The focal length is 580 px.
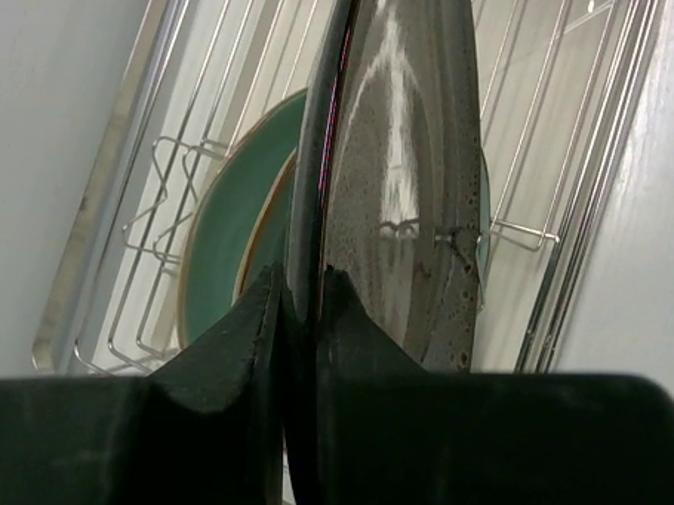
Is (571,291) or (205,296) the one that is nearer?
(205,296)

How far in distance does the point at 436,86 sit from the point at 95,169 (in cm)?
26.9

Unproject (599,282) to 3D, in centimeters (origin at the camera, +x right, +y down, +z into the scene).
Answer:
(17.7, 2.0, 39.2)

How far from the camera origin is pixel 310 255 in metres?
0.111

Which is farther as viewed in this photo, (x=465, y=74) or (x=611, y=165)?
(x=611, y=165)

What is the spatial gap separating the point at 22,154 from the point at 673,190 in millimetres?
520

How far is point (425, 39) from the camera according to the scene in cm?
19.5

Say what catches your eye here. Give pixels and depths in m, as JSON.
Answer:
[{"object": "mint-green plate", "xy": [227, 228], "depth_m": 0.248}]

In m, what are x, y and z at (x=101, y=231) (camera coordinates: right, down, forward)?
(-0.161, -0.014, 0.394)

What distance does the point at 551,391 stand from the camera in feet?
0.113

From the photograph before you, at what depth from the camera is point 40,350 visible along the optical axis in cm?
38.3

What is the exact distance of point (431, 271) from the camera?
0.229 metres

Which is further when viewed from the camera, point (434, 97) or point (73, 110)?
point (73, 110)

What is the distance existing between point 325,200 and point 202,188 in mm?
393

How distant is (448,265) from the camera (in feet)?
0.805

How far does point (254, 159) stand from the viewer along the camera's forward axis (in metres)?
0.251

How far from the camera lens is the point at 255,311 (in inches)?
4.40

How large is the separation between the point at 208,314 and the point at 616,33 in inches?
12.89
